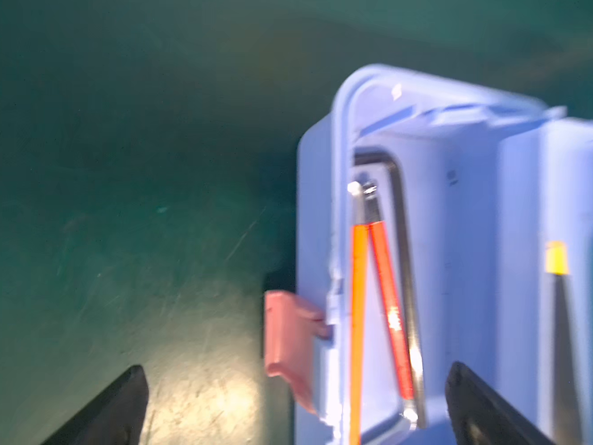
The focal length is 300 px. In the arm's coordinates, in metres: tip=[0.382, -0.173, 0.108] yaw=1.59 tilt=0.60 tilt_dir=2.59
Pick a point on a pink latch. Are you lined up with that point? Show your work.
Pink latch: pixel (294, 323)
Going straight down, the gripper lands at: (239, 291)
Offset right in the image ≈ 0.024 m
Offset up in the image ≈ -0.009 m
Image right, in the arm's axes = (cos(yaw), sin(yaw)) = (cos(1.59), sin(1.59)) = (-0.019, 1.000)
Image up, in the arm's axes = (-sin(yaw), cos(yaw)) = (-1.000, -0.019)
Move = offset right · image right + offset up · image up = 0.024 · (-0.019, 1.000) + (-0.009) · (-1.000, -0.019) = (0.009, 0.024) m
New position = tip + move = (0.382, -0.173) + (0.009, 0.024) = (0.391, -0.149) m
Distance to move = √(0.009² + 0.024²) = 0.026 m
Lined up (within 0.02 m)? 0.026 ≥ 0.02, so no
